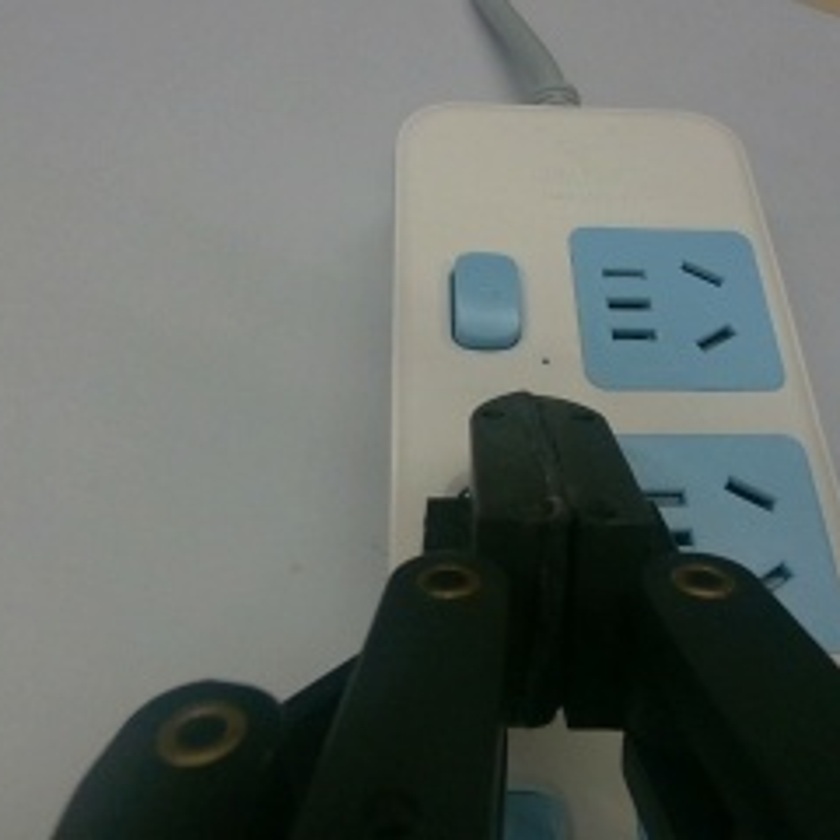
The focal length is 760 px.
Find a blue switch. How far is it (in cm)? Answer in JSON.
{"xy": [484, 302], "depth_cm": 12.7}
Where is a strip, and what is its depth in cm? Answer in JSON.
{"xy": [600, 194], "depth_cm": 14.4}
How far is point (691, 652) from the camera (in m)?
0.06
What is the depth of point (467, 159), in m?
0.15
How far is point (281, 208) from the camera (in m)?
0.17
